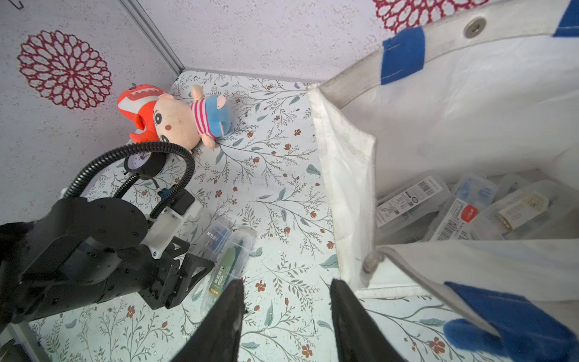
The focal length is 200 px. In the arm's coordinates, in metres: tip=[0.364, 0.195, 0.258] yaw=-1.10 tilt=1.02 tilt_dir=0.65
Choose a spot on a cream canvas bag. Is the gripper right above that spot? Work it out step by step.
Cream canvas bag: pixel (470, 110)
Where the gripper would land: (333, 302)
Offset right in the picture ≈ 0.186 m
Offset up in the picture ≈ 0.177 m
Picture right, in the arm's axes = (cos(yaw), sin(yaw)) = (cos(-1.10), sin(-1.10)) = (0.454, -0.891)
Picture up, in the arm's axes = (-sin(yaw), cos(yaw)) = (0.891, 0.454)
Move = offset right × picture right + offset up × picture up = 0.186 × (0.454, -0.891) + 0.177 × (0.891, 0.454) = (0.242, -0.085) m
New position = tip + move = (0.364, 0.195) + (0.242, -0.085) = (0.606, 0.110) m
Length of the move = √(0.242² + (-0.085)²) = 0.256 m
Lined up (within 0.02 m)? 0.256 ≥ 0.02, so no
